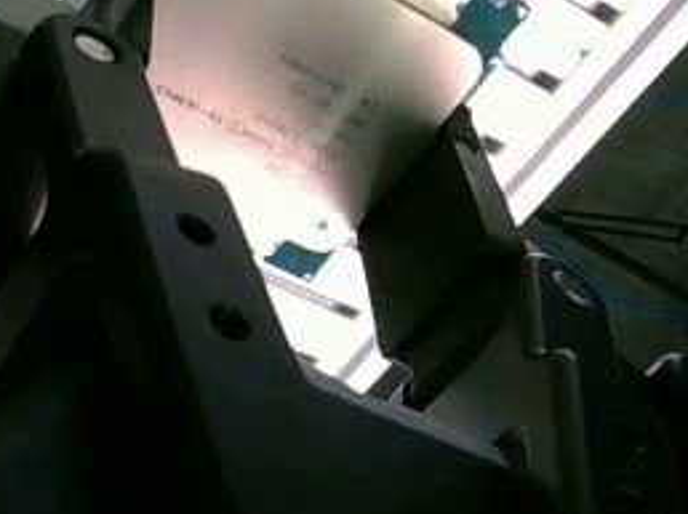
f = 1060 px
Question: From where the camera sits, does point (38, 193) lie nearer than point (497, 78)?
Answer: yes

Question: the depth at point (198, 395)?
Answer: 75 millimetres

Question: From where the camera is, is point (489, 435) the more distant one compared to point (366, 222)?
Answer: no

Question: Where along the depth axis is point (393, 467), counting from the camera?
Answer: 87 millimetres

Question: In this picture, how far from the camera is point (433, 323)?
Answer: 139 millimetres

